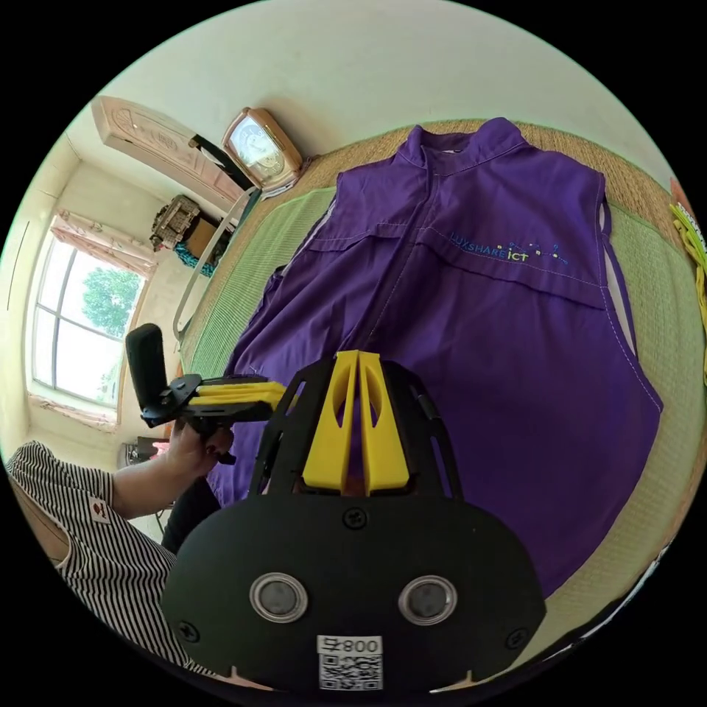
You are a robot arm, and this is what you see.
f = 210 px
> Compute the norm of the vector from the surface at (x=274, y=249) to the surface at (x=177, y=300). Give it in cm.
Somewhere around 261.8 centimeters.
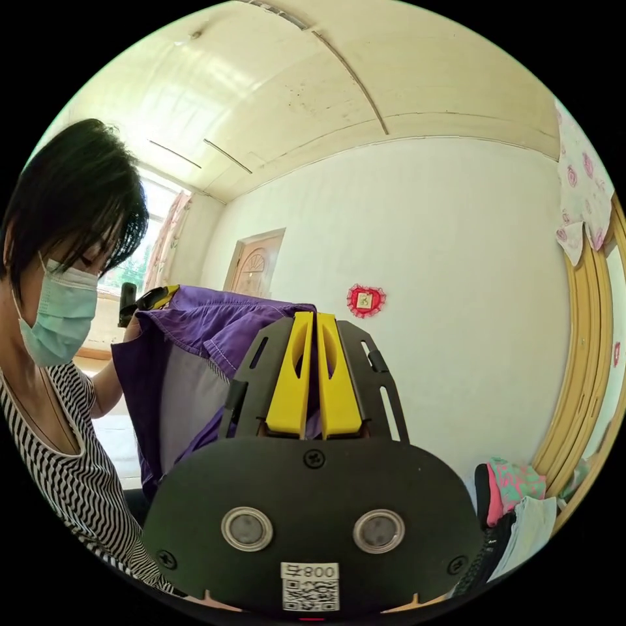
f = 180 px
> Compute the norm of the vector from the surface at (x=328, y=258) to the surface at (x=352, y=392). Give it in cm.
Somewhere around 138.5 centimeters.
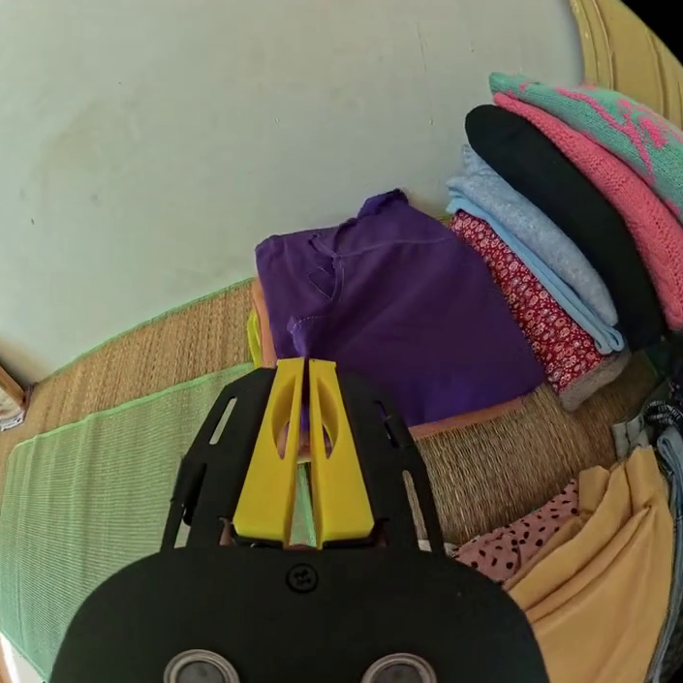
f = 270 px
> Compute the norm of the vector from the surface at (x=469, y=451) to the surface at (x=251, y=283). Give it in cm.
Somewhere around 51.2 centimeters.
